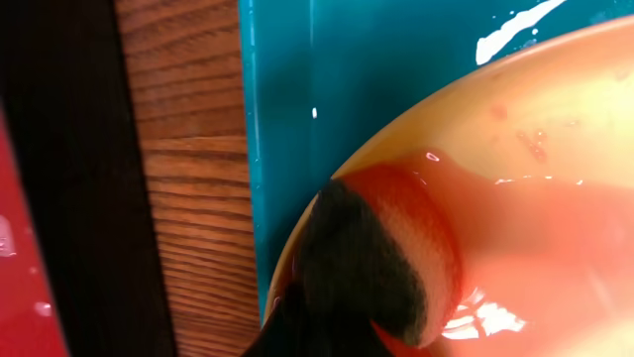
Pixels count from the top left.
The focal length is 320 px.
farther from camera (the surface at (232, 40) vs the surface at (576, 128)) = surface at (232, 40)
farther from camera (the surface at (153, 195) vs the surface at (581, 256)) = surface at (153, 195)
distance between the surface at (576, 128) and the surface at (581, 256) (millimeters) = 34
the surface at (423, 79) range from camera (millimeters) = 84
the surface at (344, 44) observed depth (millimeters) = 87
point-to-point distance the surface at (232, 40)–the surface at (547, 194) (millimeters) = 99
